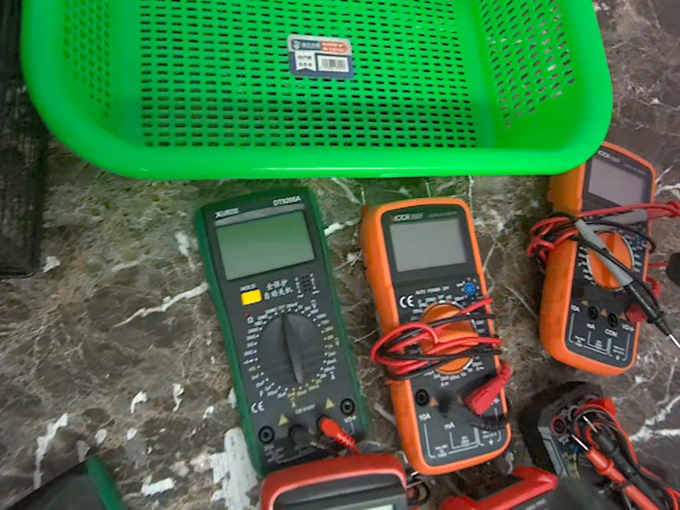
True or false: from the camera, it is false that the orange multimeter at x=438, y=346 is right of the red multimeter at x=334, y=506?
False.

Is it accurate to tell a viewer of this photo that the orange multimeter at x=438, y=346 sits on the right side of the red multimeter at x=334, y=506?
Yes.

